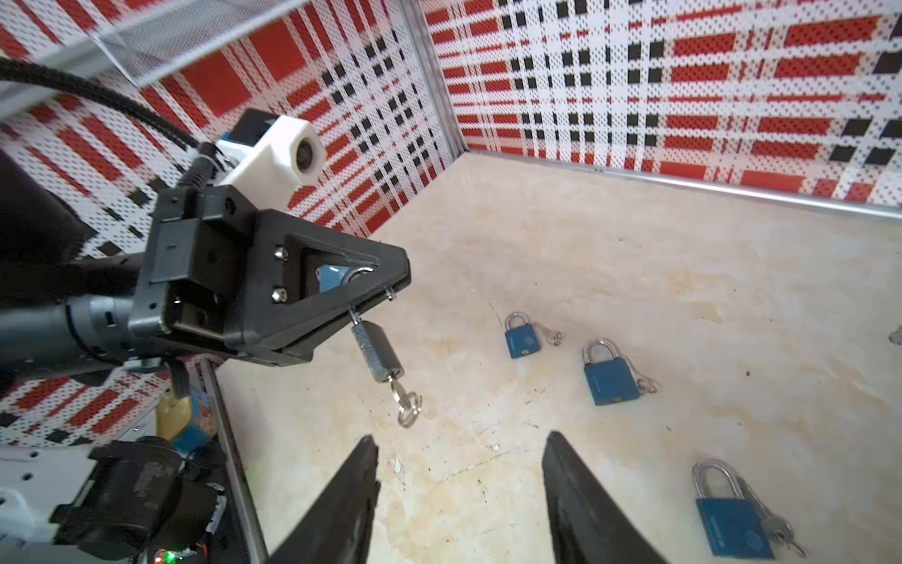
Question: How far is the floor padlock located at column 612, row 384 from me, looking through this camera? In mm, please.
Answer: 331mm from the camera.

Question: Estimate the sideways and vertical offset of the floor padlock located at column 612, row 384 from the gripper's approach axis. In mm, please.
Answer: In the end effector's frame, pointing the fingers straight at the floor padlock located at column 612, row 384 calls for a shift of 165mm to the right and 157mm down.

